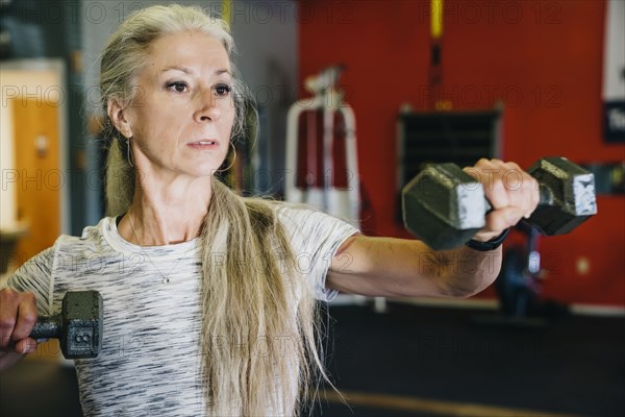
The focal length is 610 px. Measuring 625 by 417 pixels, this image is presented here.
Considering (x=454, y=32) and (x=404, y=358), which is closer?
(x=404, y=358)

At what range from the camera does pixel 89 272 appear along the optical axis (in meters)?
1.08

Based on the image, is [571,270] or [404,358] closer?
[404,358]

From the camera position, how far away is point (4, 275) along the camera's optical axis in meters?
4.55

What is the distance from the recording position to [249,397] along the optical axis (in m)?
1.02

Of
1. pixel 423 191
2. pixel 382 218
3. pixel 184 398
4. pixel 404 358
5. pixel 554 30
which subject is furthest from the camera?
pixel 382 218

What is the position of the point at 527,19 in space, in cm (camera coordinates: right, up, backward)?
(155, 136, -442)

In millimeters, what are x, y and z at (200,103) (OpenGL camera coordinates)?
(-185, 173, -1015)

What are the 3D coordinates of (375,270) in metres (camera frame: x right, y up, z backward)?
(0.11, -0.11, -1.06)

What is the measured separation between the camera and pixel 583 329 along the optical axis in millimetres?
4516

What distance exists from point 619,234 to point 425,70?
6.54 ft

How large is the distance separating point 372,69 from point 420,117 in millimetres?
609

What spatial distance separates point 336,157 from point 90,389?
4.68 meters

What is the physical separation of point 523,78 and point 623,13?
2.56 meters

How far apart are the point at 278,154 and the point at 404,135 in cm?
115

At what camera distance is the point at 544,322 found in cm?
455

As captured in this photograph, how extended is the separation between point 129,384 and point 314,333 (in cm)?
36

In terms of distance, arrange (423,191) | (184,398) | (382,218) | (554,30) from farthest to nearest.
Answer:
(382,218) > (554,30) > (184,398) > (423,191)

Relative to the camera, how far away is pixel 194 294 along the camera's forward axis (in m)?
1.04

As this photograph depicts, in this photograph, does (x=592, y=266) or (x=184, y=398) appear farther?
(x=592, y=266)

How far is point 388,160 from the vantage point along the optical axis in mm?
5621

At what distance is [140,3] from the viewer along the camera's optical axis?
1429mm

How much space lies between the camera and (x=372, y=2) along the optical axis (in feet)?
17.1
